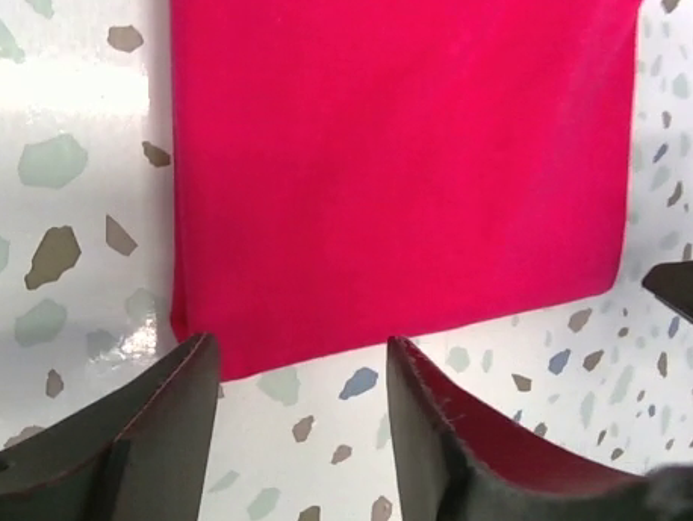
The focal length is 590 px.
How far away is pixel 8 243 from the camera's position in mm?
164

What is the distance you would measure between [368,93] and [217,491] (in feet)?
0.512

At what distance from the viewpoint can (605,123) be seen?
11.48 inches

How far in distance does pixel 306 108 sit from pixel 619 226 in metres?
0.194

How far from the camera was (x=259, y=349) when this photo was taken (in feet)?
0.678

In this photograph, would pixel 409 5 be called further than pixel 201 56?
Yes

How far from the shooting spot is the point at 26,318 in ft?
0.556

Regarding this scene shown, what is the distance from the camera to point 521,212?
10.72 inches

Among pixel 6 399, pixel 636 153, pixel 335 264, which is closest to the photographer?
pixel 6 399

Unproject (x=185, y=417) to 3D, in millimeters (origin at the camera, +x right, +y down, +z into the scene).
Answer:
(-31, 30, 111)

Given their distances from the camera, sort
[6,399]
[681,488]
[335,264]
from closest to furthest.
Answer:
1. [681,488]
2. [6,399]
3. [335,264]

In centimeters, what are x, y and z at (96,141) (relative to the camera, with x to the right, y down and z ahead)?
(-7.5, -3.5, 17.3)

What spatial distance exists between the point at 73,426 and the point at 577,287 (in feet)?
0.881

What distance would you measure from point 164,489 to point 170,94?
12.7 cm

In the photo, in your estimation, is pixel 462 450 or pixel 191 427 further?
pixel 191 427

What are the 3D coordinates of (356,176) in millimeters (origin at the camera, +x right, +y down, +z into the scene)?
(4, -31, 220)

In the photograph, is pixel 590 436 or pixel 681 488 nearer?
pixel 681 488

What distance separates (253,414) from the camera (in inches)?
8.59

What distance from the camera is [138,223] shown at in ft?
0.603

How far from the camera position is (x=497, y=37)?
0.817ft

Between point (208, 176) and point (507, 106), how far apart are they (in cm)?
14.1

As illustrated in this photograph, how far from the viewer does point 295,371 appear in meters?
0.226

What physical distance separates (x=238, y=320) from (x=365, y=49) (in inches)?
4.24
